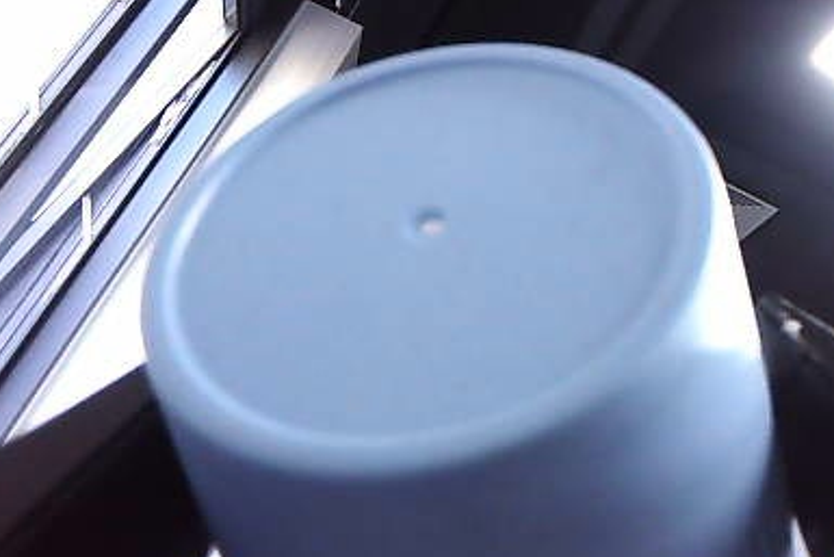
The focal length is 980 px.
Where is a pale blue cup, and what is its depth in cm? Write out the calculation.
Pixel: (440, 245)
Edges: (174, 446), (755, 323)
Span in the image = sqrt((755 - 174)**2 + (446 - 323)**2) = 594 px
Actual span ~ 5.4 cm
Distance from the camera = focal length * actual span / span in the image = 980 * 5.4 / 594 = 8.9 cm
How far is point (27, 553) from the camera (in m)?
0.079
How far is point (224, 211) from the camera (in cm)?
9.8
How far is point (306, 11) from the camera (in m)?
3.184
